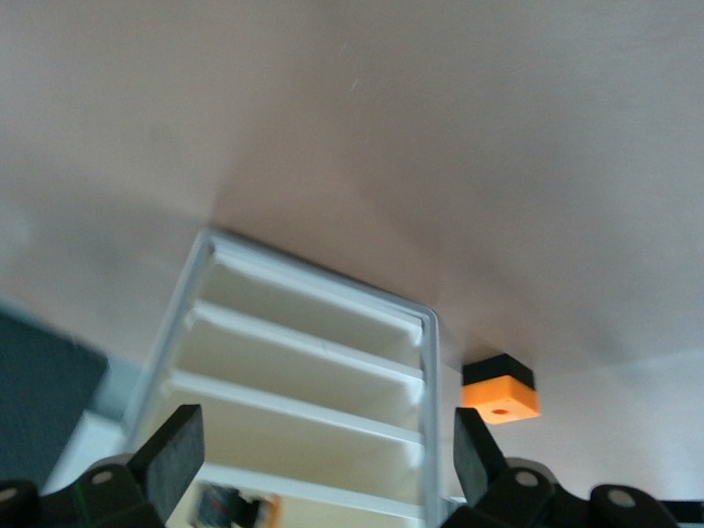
Q1. Fill the blank with right or left so the sentence is incorrect for the camera view: 'The gripper is not to the ___ of the metal bolt near (619, 497).'
A1. Left.

Q2. If someone accidentally deleted half the image and the orange box near (502, 398) vanished, which half went, left or right?
A2. Right.

Q3. If the gripper moved a little to the right in this view, would it get closer to the metal bolt near (619, 497)?
A3. Yes.

Q4. Pushing the orange box near (502, 398) from its left side in the image, would it travel toward the edge or the middle of the photo?
A4. The edge.

